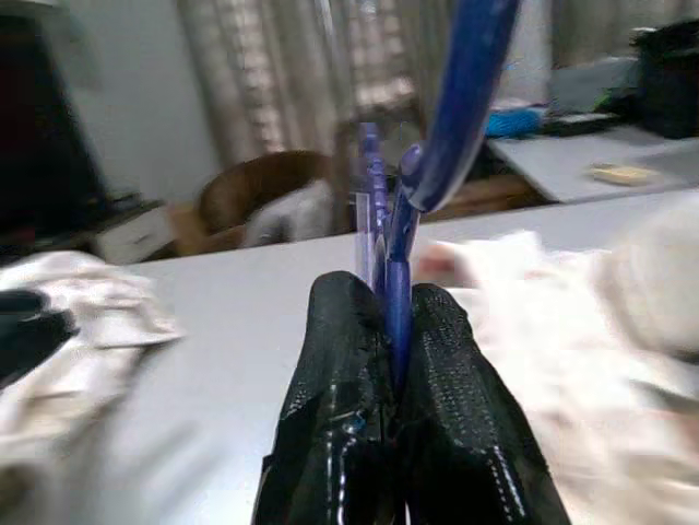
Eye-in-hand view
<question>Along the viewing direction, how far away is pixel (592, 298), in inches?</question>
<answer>15.5in.</answer>
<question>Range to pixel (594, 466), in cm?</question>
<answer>23.2cm.</answer>
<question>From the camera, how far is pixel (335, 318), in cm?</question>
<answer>7.5cm.</answer>
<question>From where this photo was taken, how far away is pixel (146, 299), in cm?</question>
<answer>53.5cm.</answer>
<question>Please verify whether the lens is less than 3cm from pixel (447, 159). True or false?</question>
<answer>False.</answer>
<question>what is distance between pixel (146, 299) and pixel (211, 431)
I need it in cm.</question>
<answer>22.0cm.</answer>
